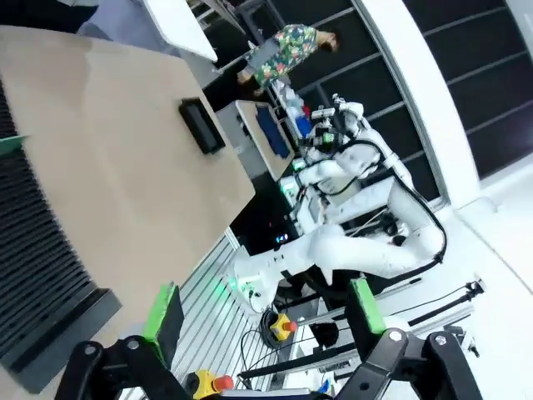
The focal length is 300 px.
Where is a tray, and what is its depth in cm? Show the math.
Position in the image: (201, 127)
Edge pixels: (185, 98), (216, 152)
Span in pixels = sqrt((216 - 185)^2 + (152 - 98)^2) = 62 px
Physical span: about 19.0 cm
Depth = focal length * physical span / span in pixels = 300 * 19.0 / 62 = 91.9 cm
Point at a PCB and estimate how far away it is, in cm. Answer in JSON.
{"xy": [9, 145], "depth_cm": 27.5}
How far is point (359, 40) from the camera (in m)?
4.161
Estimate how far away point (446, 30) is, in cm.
375.4
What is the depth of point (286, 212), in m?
2.134
